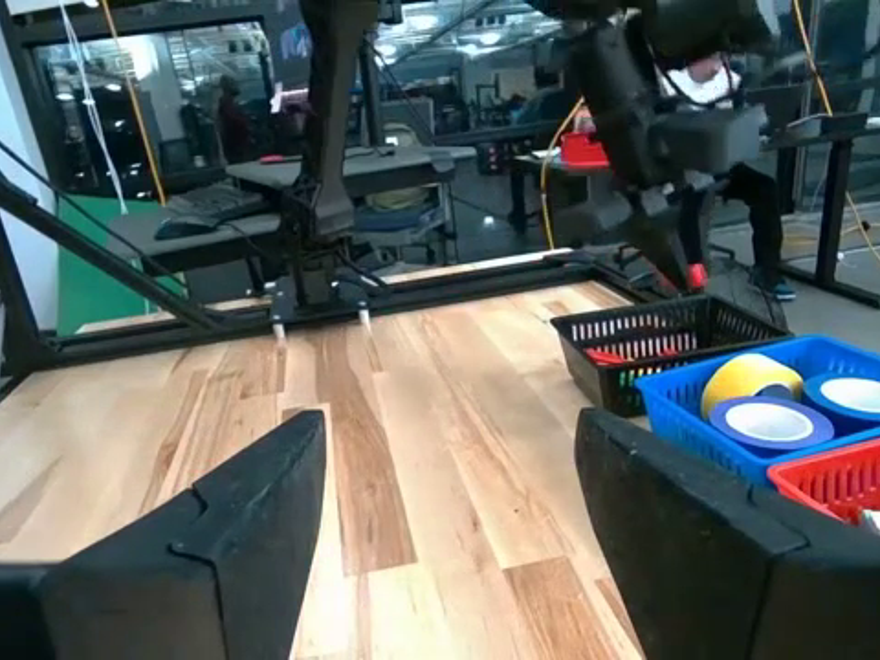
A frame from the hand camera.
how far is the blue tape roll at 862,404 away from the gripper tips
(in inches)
13.8
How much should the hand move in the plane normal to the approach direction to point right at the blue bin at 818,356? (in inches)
right by 11.2; down by 4.2
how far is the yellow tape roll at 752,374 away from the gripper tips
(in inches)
13.6
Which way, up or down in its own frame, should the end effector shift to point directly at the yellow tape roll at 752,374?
down
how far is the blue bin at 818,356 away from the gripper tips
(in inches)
16.5
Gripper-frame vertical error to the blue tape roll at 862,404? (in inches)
down by 4.1
